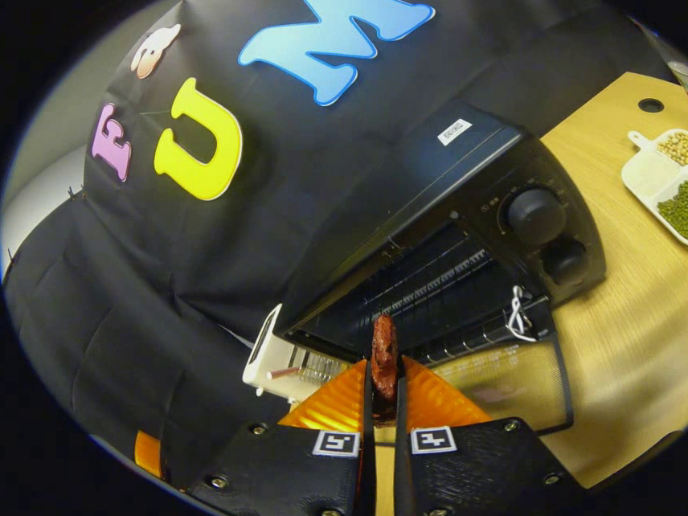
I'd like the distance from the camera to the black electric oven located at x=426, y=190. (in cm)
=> Around 14.6 cm.
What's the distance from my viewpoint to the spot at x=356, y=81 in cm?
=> Around 35.3 cm.
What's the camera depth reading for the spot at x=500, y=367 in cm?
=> Around 18.8 cm.
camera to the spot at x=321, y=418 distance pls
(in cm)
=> Around 8.2 cm.
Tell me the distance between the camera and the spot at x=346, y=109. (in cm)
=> Around 39.3 cm.
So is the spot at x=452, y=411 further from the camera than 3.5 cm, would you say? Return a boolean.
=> True
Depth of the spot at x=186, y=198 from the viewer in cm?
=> Around 61.3 cm.
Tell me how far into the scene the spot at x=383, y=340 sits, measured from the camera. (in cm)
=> Around 12.8 cm.
